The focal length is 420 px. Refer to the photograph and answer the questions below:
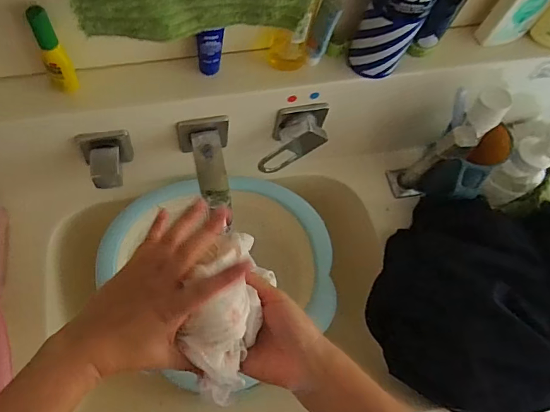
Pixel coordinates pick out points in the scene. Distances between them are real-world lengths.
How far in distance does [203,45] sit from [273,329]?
0.29 m

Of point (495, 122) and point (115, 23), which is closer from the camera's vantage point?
point (115, 23)

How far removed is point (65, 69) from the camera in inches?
15.69

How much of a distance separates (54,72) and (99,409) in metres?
0.52

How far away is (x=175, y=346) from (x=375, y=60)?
35.6 cm

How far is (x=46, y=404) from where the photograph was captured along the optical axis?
0.27 metres

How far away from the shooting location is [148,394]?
2.197 ft

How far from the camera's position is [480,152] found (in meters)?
0.58

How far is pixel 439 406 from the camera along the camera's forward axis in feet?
1.71

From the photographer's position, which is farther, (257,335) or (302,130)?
(302,130)

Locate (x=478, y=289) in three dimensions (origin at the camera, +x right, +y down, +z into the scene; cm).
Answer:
(22.3, 9.4, 52.7)

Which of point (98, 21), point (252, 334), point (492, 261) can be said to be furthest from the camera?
point (492, 261)

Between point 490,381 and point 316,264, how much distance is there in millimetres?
227

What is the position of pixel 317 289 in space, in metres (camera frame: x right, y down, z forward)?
(0.051, 0.114, 0.594)

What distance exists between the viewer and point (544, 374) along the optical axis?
502mm

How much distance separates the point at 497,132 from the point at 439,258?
0.534 ft

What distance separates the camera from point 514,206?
2.013 ft

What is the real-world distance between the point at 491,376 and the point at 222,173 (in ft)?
1.21

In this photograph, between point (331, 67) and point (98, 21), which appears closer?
point (98, 21)

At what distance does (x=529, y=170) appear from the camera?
0.57 meters

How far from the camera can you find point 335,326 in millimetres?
577

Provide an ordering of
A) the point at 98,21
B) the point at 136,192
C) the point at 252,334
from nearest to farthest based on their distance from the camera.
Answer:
1. the point at 98,21
2. the point at 252,334
3. the point at 136,192

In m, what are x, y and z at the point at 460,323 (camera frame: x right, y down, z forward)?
(0.204, 0.134, 0.528)
